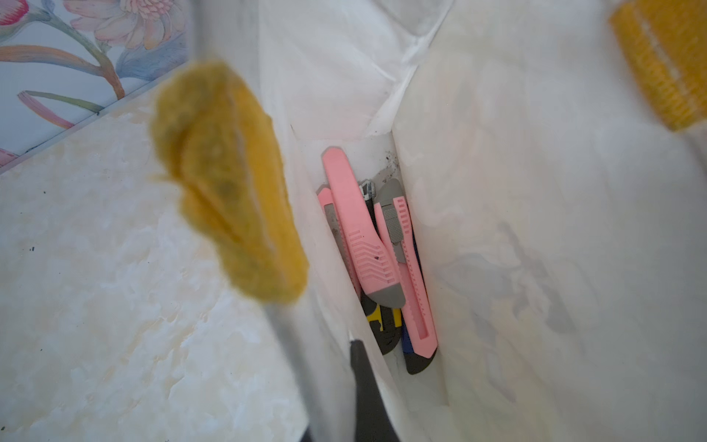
Operator: Give the depth of the point at (120, 273) relative to the camera. Reply in plain English.
Robot: 27.0 cm from the camera.
Operator: Work out how far the point at (399, 245) is from the camera's viewpoint. Reply in plain English.
Robot: The point at (399, 245) sits about 24.2 cm away.
Operator: How far is the point at (151, 227) to the point at (81, 217)? Reply in plain English.
Robot: Somewhere around 8.1 cm.
